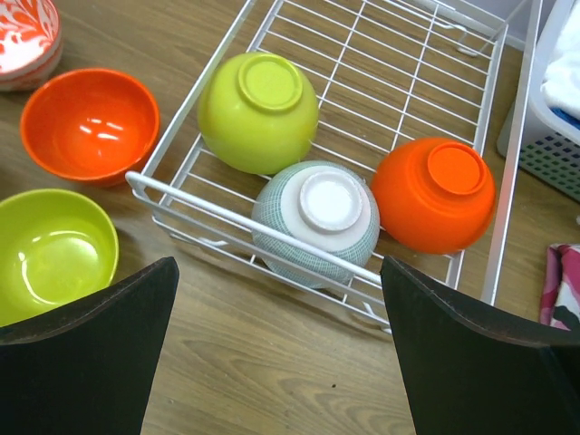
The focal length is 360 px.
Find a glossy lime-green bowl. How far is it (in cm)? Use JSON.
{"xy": [258, 106], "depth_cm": 27.2}
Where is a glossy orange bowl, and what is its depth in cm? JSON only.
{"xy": [431, 186], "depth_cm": 28.1}
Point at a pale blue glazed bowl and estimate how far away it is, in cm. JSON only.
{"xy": [341, 198], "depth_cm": 26.5}
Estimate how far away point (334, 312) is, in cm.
33.9
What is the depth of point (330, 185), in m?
0.268
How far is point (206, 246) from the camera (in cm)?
33.8
